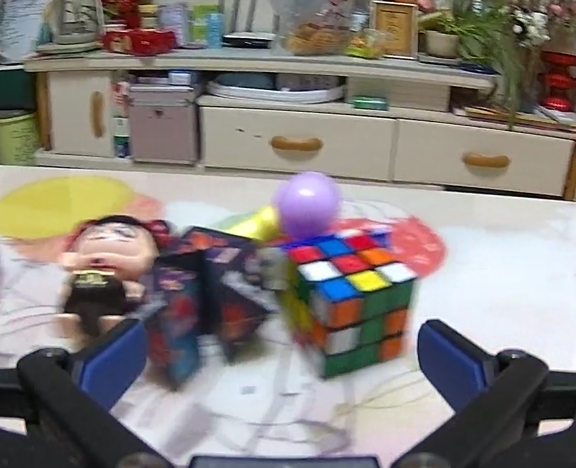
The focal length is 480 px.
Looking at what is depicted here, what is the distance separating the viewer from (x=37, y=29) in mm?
1270

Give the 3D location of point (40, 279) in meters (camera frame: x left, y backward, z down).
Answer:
(0.157, -0.274, 0.030)

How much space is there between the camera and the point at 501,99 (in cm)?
111.0

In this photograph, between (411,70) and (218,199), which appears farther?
(411,70)

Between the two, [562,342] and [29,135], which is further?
[29,135]

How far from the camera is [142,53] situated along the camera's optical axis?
111.5 cm

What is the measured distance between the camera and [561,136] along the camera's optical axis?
1079mm

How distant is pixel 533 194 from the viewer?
1182 millimetres

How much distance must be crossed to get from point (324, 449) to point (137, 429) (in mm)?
79

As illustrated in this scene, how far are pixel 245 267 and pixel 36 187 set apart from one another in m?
0.283

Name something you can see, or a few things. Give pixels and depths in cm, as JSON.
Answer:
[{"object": "dark folded toy", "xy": [203, 303], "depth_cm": 21.2}, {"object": "cube", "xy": [350, 303], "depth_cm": 19.9}]

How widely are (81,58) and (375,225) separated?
1.105m

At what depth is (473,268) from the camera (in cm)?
30.0

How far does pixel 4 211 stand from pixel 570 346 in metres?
0.426

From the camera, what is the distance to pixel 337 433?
7.35 inches

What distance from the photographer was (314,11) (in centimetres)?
106.7

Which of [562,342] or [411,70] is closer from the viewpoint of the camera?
[562,342]

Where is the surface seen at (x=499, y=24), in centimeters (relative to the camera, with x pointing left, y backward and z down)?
(-55.7, -108.4, -54.6)
